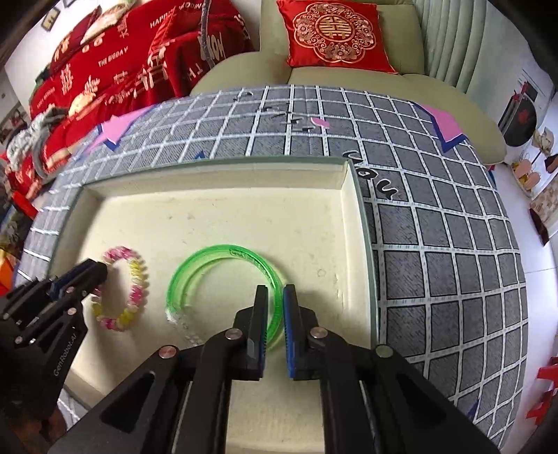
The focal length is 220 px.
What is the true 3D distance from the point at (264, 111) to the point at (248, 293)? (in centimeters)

Approximately 22.0 centimeters.

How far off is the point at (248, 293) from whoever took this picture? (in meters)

Approximately 0.138 meters.

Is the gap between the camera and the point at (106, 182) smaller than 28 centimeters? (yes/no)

Yes.

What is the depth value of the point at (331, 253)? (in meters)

Approximately 0.148 meters.

